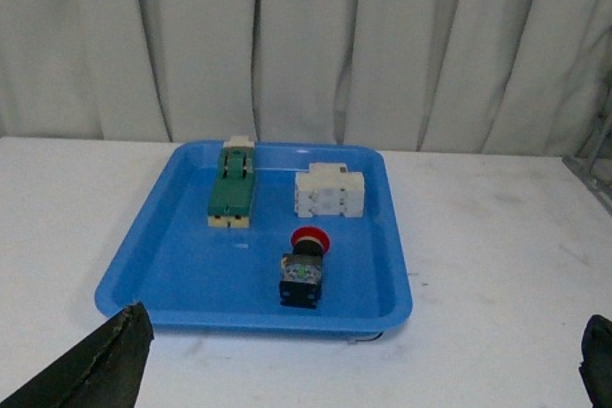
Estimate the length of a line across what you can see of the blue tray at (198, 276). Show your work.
Physical span ≈ 25.8 cm
Edges: (130, 230), (399, 244)
Span in the image = sqrt((399 - 130)^2 + (244 - 230)^2) = 269 px
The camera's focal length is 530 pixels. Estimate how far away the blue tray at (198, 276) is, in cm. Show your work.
Depth = focal length * physical span / span in the image = 530 * 25.8 / 269 = 50.8 cm
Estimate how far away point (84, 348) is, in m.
0.083
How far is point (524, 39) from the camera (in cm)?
63.2
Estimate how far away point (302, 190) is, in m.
0.578
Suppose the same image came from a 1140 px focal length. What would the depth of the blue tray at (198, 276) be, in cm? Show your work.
Depth = focal length * physical span / span in the image = 1140 * 25.8 / 269 = 109.3 cm
